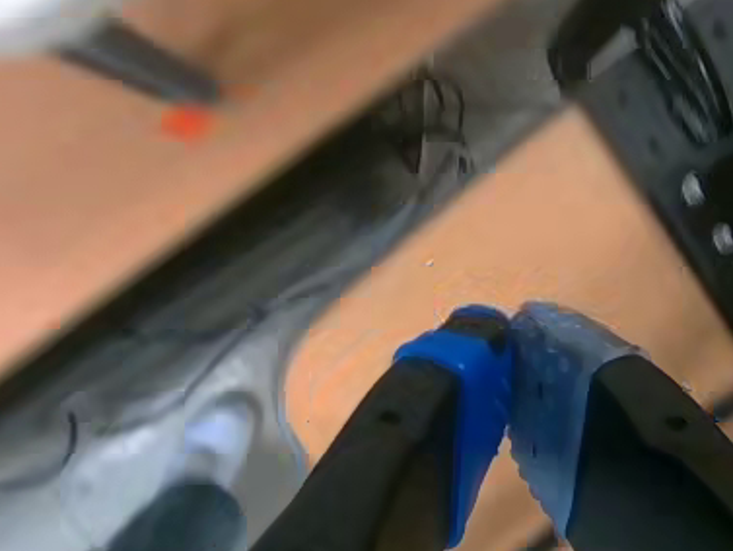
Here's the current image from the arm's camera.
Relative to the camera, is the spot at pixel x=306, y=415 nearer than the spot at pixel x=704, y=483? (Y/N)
N

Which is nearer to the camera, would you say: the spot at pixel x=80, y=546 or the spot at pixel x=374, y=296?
spot at pixel x=374, y=296

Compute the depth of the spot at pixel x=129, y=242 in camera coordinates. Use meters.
0.465

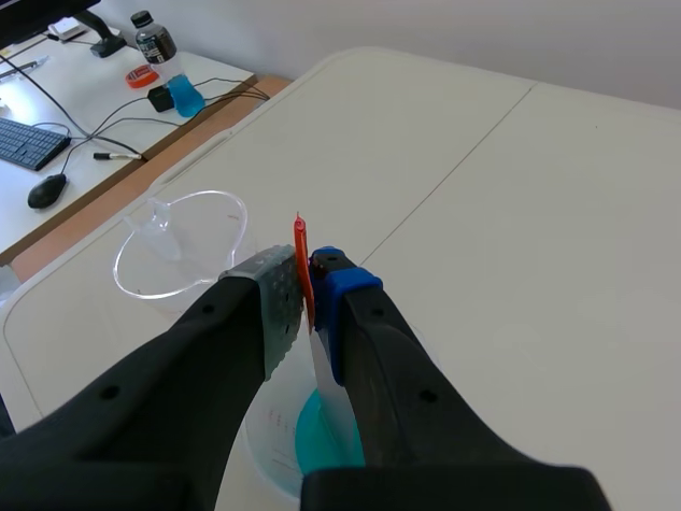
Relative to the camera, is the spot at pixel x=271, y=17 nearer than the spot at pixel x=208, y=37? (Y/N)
Y

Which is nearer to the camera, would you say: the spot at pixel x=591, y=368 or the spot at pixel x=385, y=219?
spot at pixel x=591, y=368

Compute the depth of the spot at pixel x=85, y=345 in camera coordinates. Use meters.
0.349

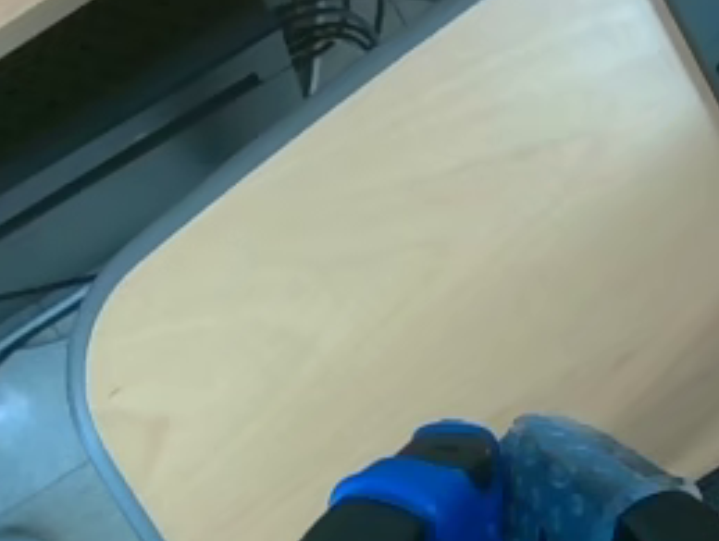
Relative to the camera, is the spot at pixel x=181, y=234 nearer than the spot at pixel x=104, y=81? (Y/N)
Y

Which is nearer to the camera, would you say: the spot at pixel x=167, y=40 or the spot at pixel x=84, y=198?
spot at pixel x=167, y=40

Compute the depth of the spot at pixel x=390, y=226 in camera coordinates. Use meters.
0.367

